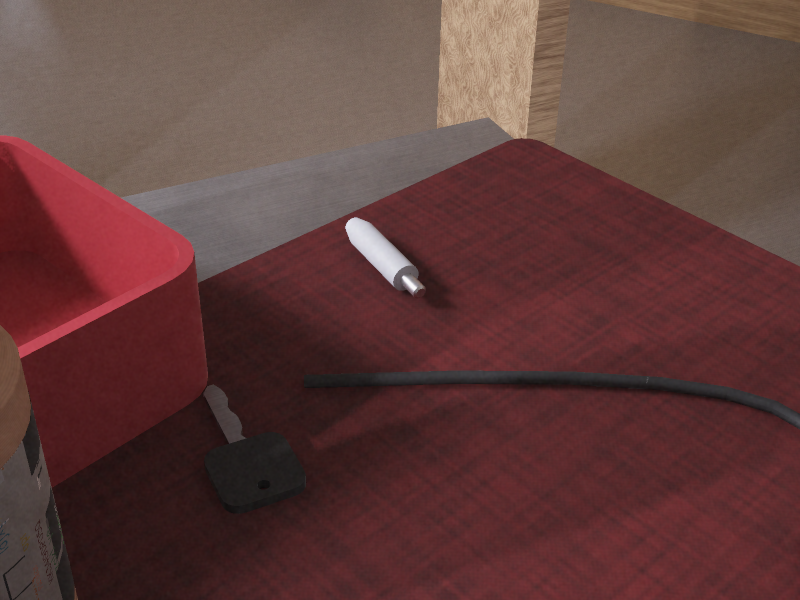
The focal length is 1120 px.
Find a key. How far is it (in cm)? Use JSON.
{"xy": [249, 462], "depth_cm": 34.6}
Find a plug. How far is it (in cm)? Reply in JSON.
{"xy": [385, 257], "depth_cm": 42.5}
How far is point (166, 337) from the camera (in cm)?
35.0
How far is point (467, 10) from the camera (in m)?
1.753
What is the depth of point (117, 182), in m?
2.175
